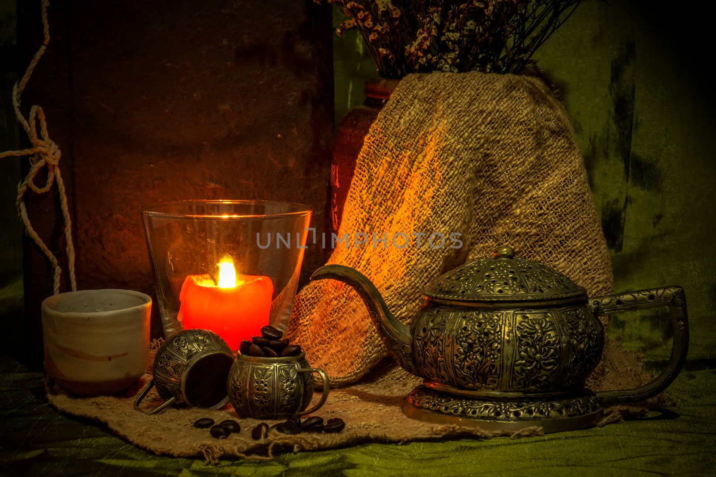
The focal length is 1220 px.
Given the clear glass candle holder seen at (226, 264) and the ornate silver teapot seen at (512, 341), the farther one from the lens is the clear glass candle holder.
Given the brown clay jar seen at (354, 141) and the white ceramic cup seen at (96, 339), the farther one from the lens is the brown clay jar.
Given point (531, 329) and point (221, 46), the farther one from the lens is point (221, 46).
Given point (380, 93) and the teapot lid seen at (503, 281), the farther one from the lens is point (380, 93).
